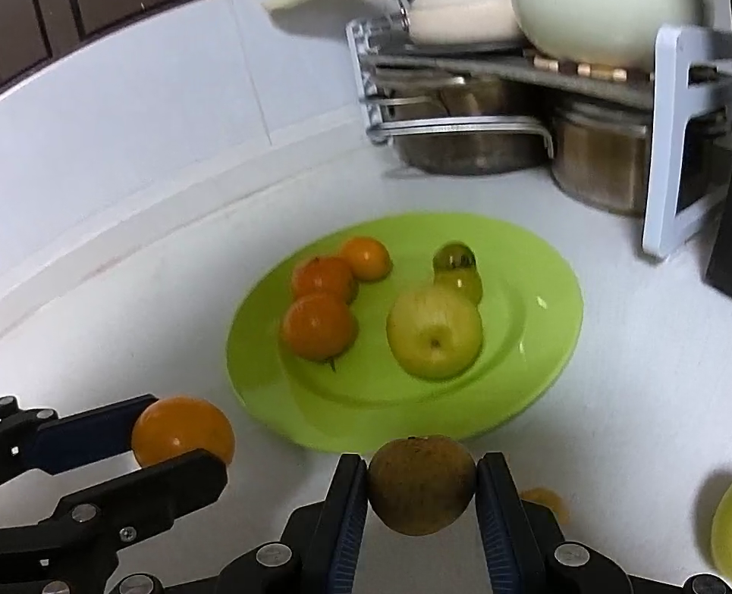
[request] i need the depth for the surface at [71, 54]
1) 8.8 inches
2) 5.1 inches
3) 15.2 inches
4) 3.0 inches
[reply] 3)
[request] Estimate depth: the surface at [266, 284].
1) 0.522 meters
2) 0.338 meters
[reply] 2)
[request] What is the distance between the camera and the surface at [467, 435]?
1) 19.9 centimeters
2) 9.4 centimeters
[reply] 1)
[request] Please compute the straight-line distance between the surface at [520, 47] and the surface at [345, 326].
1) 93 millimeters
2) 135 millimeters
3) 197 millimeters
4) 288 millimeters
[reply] 4)
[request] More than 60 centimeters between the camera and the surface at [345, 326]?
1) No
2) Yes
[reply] 1)
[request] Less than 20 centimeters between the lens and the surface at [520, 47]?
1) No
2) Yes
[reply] 1)
